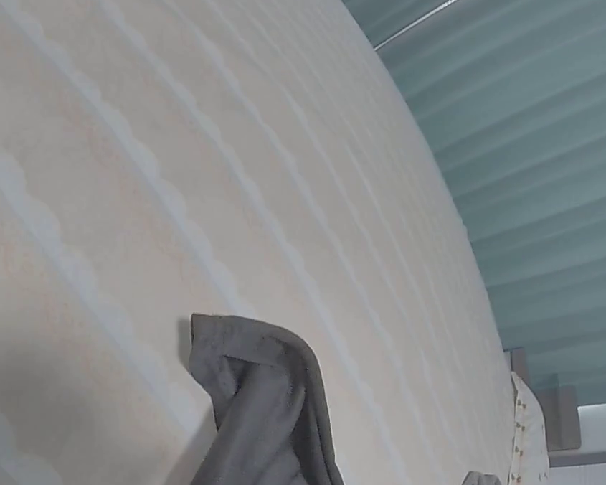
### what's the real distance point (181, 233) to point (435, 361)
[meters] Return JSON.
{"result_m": 0.452}

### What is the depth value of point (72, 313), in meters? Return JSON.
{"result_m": 0.138}

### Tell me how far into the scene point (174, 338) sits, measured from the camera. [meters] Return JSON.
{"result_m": 0.180}

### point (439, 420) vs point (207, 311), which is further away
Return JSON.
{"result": "point (439, 420)"}

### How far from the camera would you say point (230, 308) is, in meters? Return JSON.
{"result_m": 0.221}

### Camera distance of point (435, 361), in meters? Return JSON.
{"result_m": 0.536}

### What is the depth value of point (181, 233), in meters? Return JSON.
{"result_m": 0.210}

